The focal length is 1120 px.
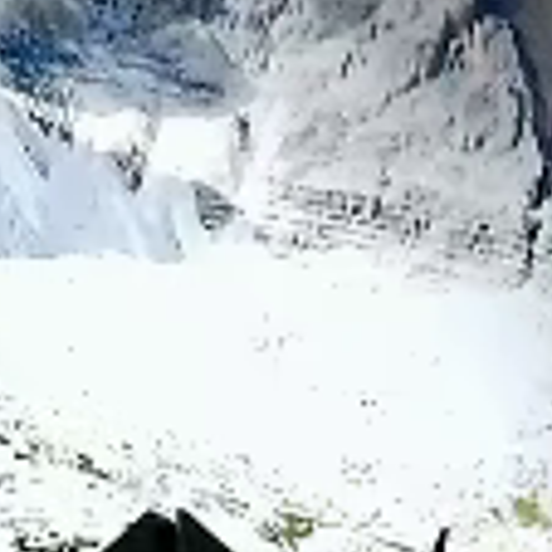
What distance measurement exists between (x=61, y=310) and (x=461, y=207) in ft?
0.67

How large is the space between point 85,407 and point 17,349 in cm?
4.1

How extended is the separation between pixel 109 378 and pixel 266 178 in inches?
4.93

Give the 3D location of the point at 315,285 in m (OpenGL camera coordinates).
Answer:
(0.018, -0.005, -0.546)

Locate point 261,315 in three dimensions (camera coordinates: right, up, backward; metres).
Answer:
(-0.007, -0.019, -0.537)

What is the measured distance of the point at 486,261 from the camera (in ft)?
1.86

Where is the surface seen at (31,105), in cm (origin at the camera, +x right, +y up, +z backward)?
(-11.5, 8.1, -53.0)

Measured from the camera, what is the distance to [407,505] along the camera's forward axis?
20.90 inches

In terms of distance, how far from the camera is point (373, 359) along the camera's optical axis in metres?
0.54

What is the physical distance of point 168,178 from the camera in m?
0.54

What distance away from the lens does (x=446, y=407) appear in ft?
1.79

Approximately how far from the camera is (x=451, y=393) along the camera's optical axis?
0.55 meters

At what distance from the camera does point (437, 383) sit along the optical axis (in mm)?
547

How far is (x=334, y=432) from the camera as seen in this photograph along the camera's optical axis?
0.53 meters

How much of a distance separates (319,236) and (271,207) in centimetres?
2.8

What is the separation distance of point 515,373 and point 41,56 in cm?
27.3

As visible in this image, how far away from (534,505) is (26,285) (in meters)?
0.26

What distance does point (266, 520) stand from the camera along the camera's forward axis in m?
0.52
